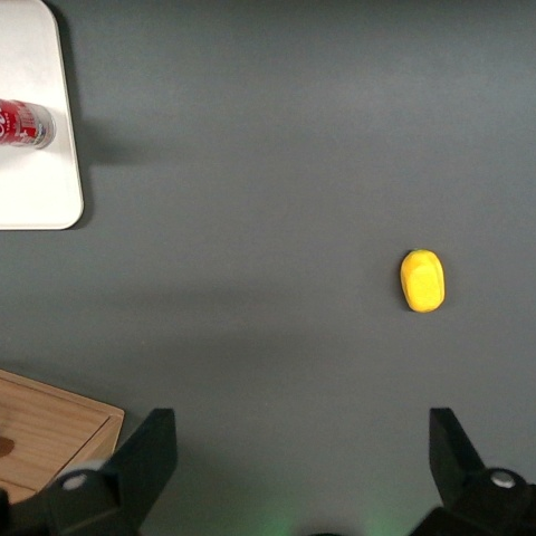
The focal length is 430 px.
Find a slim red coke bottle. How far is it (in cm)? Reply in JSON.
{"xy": [7, 118], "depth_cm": 44.6}
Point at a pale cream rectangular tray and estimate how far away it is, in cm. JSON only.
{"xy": [18, 189], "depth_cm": 53.6}
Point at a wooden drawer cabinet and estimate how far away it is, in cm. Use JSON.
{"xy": [29, 436], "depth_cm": 50.9}
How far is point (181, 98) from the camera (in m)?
0.51
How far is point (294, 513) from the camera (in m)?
0.66
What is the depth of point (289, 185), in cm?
53.7
